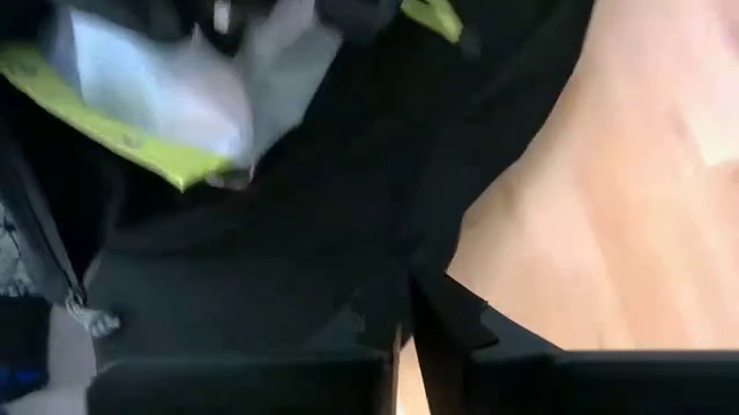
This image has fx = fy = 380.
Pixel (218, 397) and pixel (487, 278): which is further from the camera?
pixel (487, 278)

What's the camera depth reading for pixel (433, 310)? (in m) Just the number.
0.076

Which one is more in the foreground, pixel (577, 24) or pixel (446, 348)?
pixel (446, 348)

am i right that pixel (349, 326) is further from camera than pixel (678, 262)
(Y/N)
N

